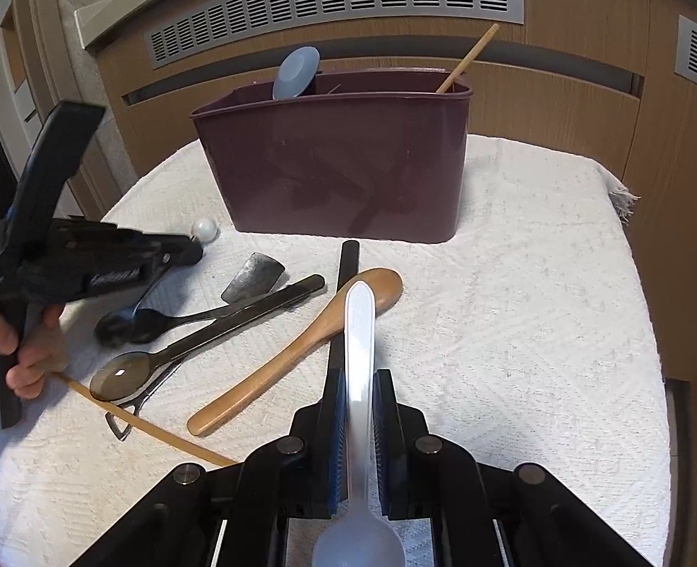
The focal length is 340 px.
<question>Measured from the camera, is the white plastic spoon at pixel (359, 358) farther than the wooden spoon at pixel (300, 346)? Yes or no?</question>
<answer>no</answer>
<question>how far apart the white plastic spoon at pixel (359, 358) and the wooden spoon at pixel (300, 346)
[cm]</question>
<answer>I get 6.4 cm.</answer>
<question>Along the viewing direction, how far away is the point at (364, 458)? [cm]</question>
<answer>That's 11.1 cm.</answer>
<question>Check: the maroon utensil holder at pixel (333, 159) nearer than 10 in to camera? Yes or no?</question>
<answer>yes</answer>
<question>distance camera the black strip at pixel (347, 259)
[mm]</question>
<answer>It's 224 mm away.</answer>
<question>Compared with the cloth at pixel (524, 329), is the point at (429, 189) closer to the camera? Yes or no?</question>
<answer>no</answer>
